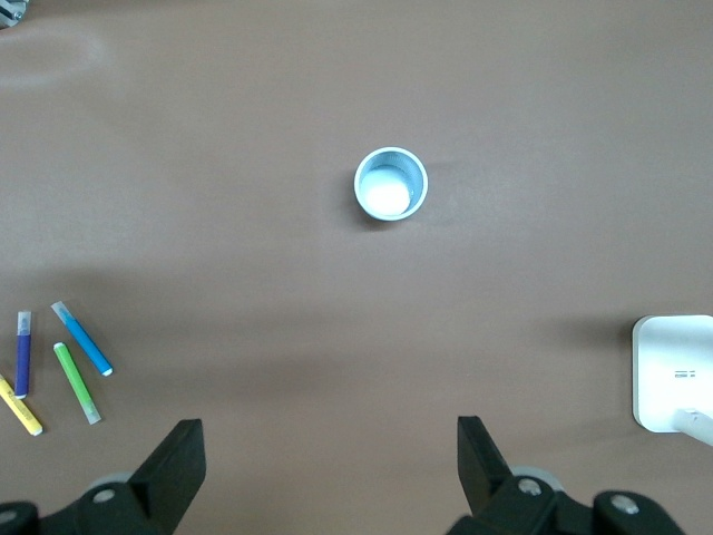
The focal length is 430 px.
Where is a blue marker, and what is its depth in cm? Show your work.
Position in the image: (72, 326)
Endpoints: (56, 303), (109, 373)
Apparent size = sqrt((109 - 56)^2 + (373 - 303)^2) = 88 px
Physical size ≈ 13.3 cm
Depth = focal length * physical size / apparent size = 430 * 13.3 / 88 = 65.0 cm
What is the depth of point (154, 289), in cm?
64.1
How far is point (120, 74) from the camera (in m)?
0.63
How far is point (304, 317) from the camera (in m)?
0.64
